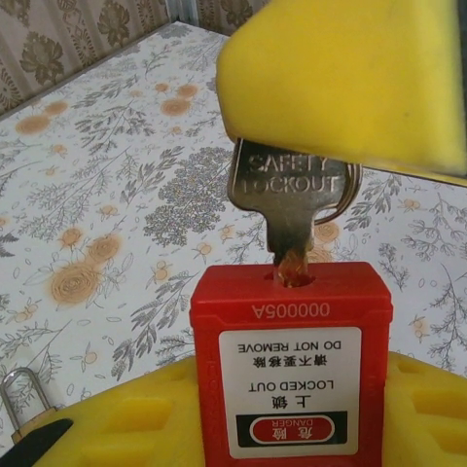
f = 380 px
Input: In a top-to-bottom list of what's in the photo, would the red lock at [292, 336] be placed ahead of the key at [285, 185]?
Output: no
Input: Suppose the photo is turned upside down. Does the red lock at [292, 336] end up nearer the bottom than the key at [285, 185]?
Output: no
